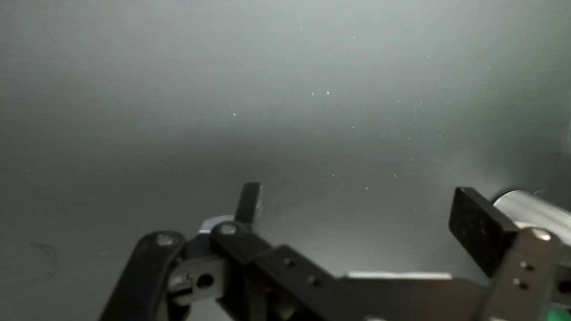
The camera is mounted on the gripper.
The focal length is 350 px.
(1) Let me know the depth of the surface at column 421, row 217.
Solution: approx. 54.1cm
(2) Q: distance between the surface at column 212, row 313 and the surface at column 540, row 186?
Solution: approx. 55.5cm
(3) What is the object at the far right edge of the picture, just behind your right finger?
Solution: It looks like a shiny, silver-coloured cylindrical object, only partly in view.
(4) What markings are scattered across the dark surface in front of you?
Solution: Tiny white specks
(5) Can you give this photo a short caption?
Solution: A black robotic gripper with its jaws open over a dark grey, speckled surface.
(6) Camera-to-point at column 544, row 214 range?
Solution: approx. 48.8cm
(7) How far would I have to move to get from the point at column 544, row 214 to the surface at column 400, row 217 in a straight line?
Solution: approx. 19.2cm
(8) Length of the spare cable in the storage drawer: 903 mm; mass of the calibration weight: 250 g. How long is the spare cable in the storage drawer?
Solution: The spare cable in the storage drawer is 903 mm long.
